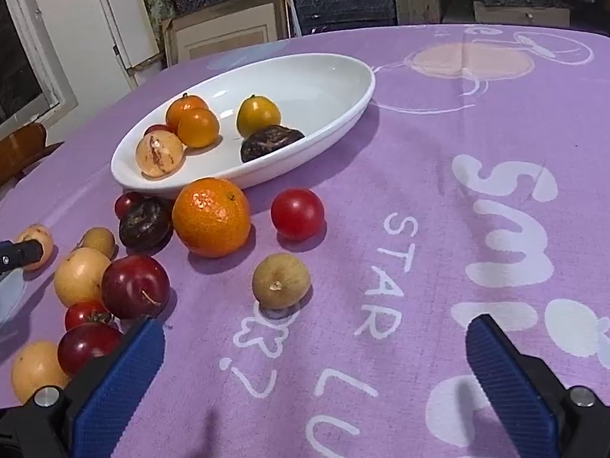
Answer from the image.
### Check whether the width of the small beige fruit seen at (281, 281) is under 1.3 cm. (Y/N)
N

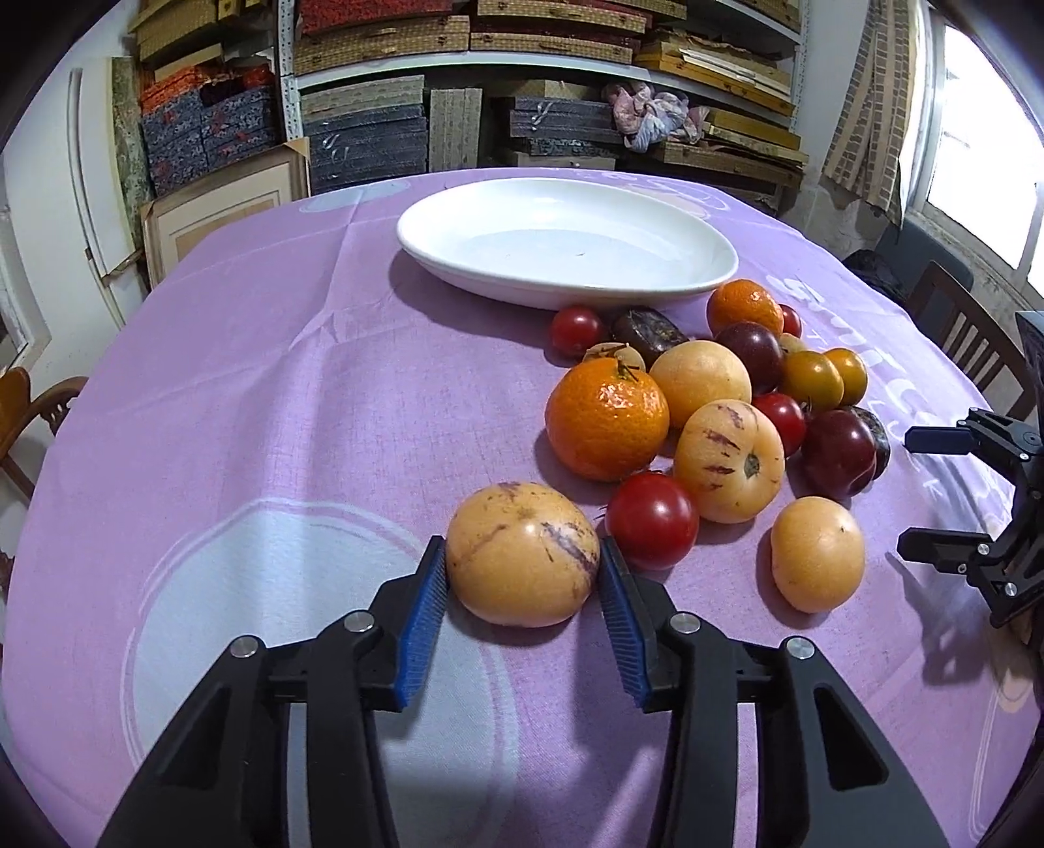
### Check whether the width of the streaked yellow fruit seen at (522, 555) is under 2 cm. (Y/N)
N

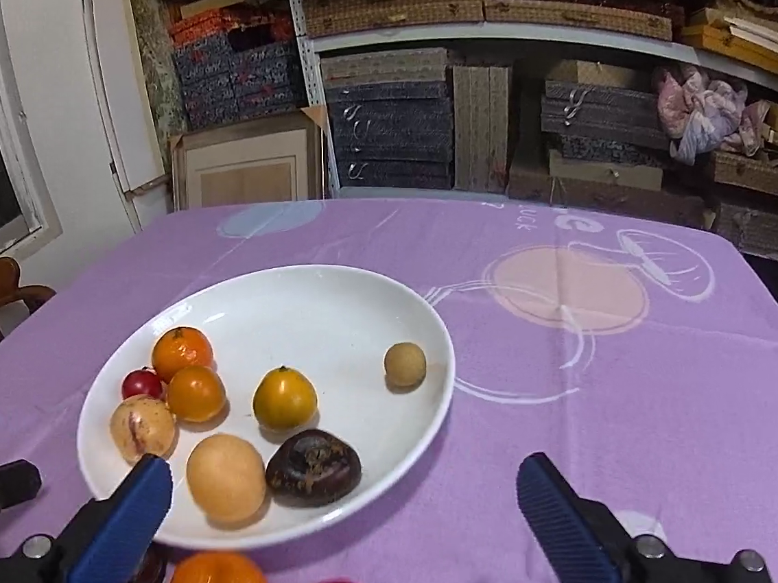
### Check whether the width of the small tan fruit seen at (405, 364) is under 5 cm. (Y/N)
Y

